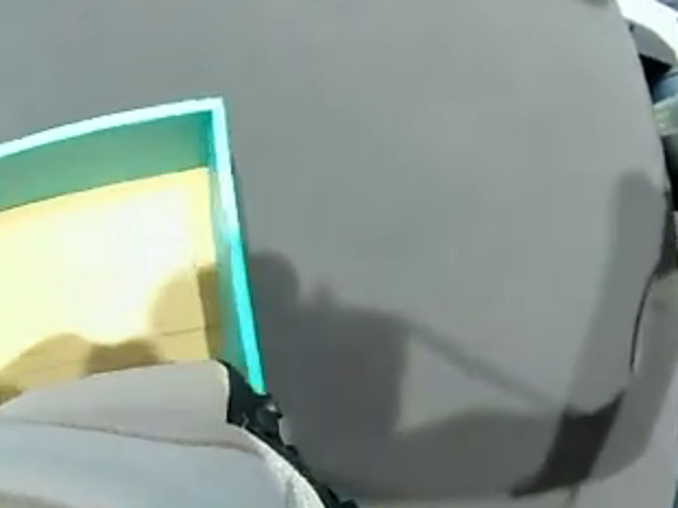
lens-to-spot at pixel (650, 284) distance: 53.5 cm
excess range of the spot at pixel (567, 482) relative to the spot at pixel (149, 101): 8.0 cm
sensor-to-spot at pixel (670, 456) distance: 53.5 cm
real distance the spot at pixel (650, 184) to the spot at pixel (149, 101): 63.6 cm
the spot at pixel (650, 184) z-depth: 55.1 cm
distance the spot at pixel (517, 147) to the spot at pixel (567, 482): 41.7 cm
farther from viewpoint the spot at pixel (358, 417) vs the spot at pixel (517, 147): The spot at pixel (517, 147)
